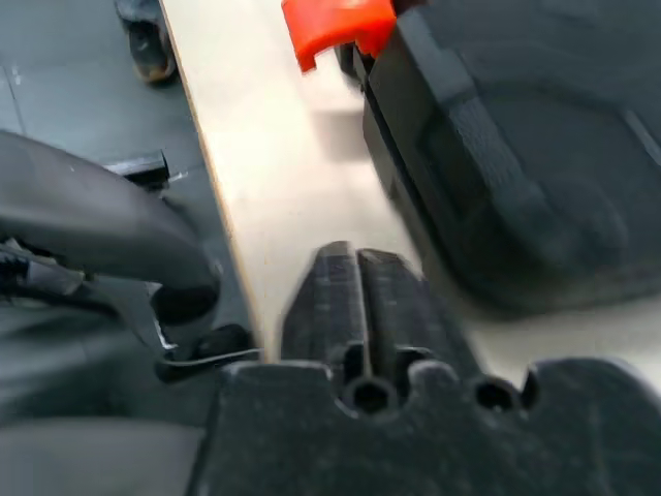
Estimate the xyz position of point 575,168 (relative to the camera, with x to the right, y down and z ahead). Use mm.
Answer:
(69, -22, 113)

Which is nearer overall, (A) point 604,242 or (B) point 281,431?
(B) point 281,431

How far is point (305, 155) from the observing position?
0.18 metres

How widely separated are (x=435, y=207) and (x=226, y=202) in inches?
3.17

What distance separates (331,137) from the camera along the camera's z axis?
18.1cm

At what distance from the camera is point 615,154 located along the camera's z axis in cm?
11.6

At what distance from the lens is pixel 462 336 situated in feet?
0.24

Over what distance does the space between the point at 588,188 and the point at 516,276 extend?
1.19 inches

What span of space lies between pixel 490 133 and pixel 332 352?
0.263 feet

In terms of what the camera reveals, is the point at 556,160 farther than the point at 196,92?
No

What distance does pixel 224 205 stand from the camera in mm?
163

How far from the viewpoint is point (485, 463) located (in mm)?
50

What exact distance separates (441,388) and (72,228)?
1.229 ft

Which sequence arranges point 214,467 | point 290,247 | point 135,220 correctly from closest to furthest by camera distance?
point 214,467 → point 290,247 → point 135,220

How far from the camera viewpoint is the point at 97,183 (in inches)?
14.53

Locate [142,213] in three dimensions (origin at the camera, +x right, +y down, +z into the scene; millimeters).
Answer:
(-184, -33, 406)

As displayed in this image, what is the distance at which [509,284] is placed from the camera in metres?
0.12

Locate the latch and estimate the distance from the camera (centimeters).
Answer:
(336,26), 13.3 centimeters
